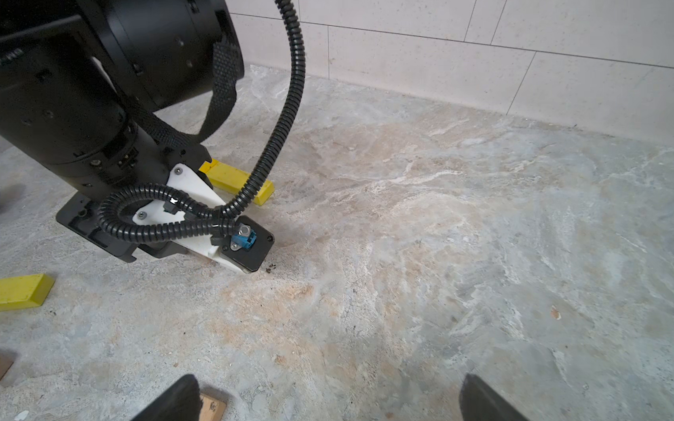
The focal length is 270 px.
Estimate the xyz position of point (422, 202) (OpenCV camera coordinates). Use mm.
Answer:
(100, -7, 323)

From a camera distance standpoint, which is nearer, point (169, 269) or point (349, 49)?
point (169, 269)

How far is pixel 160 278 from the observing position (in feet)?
0.86

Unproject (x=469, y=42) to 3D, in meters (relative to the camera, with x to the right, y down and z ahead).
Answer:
(0.194, -0.229, 0.425)

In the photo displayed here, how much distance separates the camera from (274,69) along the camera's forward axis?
585 millimetres

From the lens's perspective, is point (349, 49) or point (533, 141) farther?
point (349, 49)

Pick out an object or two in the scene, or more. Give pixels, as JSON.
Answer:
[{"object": "tan block", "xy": [205, 418]}]

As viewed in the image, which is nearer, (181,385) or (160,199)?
(181,385)

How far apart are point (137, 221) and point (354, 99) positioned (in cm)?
39.8

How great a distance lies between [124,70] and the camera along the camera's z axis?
5.18 inches

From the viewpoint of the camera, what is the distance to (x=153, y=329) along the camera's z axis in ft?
0.75

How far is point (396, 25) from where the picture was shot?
0.45 m

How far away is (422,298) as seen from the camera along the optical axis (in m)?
0.24

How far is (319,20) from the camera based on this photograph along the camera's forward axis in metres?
0.50

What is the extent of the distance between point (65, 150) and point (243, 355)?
0.17 metres

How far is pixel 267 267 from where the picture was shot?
10.57 inches

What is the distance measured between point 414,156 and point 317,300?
0.770 ft

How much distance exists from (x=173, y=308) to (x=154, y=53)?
204mm
